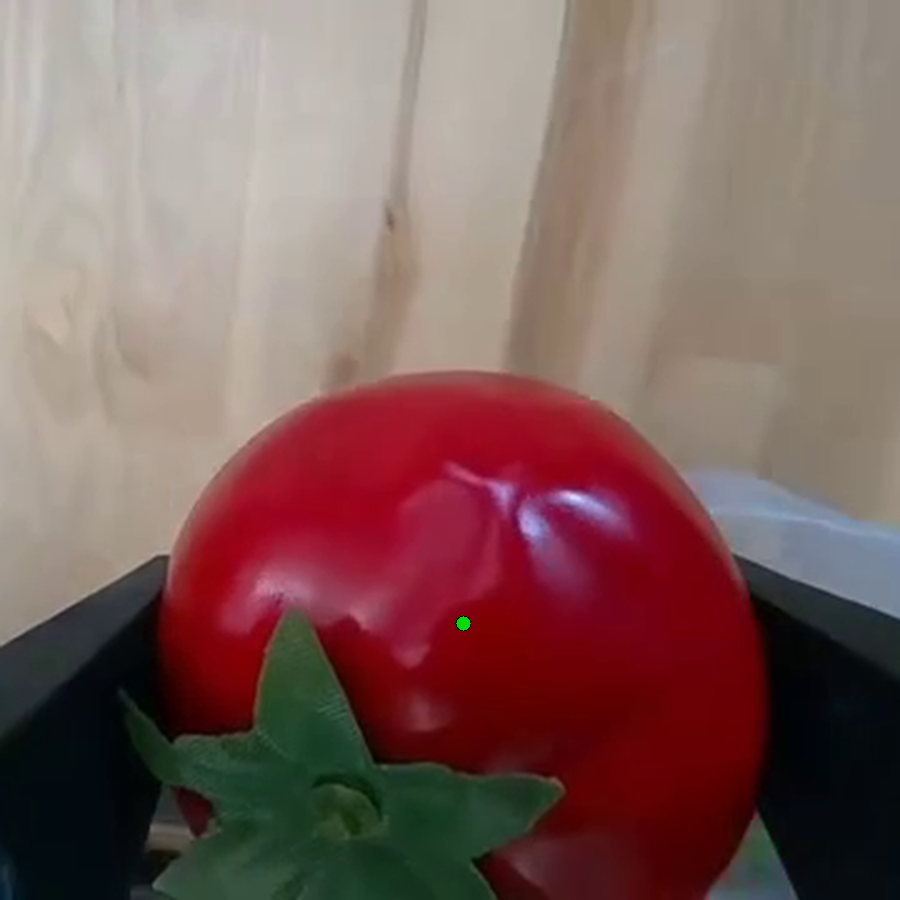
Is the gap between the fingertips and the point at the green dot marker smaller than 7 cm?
yes
